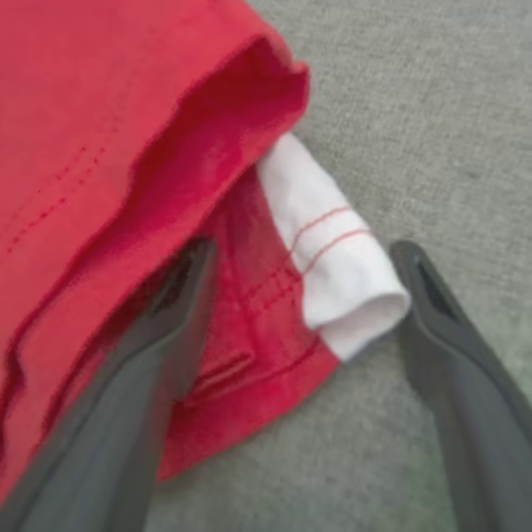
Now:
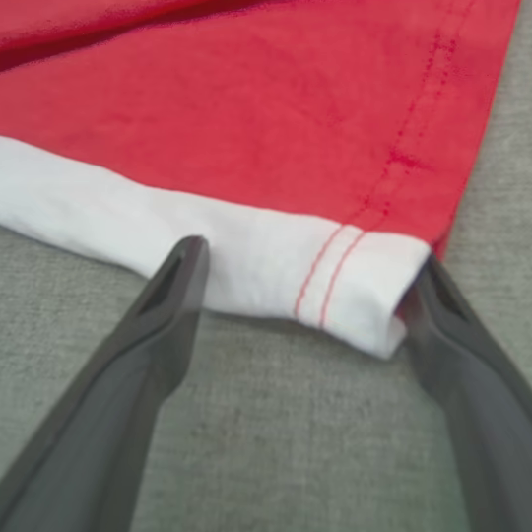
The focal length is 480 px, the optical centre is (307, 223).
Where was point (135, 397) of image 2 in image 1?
on the gripper
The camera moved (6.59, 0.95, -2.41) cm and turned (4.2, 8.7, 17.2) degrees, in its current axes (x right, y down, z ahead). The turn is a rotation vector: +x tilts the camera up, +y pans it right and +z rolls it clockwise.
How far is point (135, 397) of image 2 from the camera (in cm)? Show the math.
Match in image 1: it moves with the camera, so can't triangulate
Estimated depth ≈ 7.0 cm
